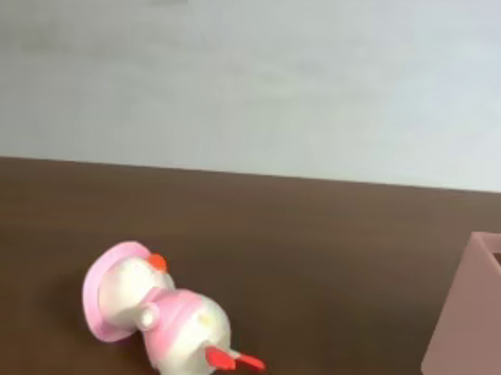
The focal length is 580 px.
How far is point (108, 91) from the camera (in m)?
0.580
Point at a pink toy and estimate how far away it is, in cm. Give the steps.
Position in the image: (135, 299)
Endpoints: (92, 265), (212, 369)
Apparent size = √((212 - 92)² + (369 - 265)²) = 159 px
True size ≈ 10.0 cm
Depth = focal length × true size / apparent size = 580 × 10.0 / 159 = 36.5 cm
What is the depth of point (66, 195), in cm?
54.6
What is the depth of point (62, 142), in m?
0.607
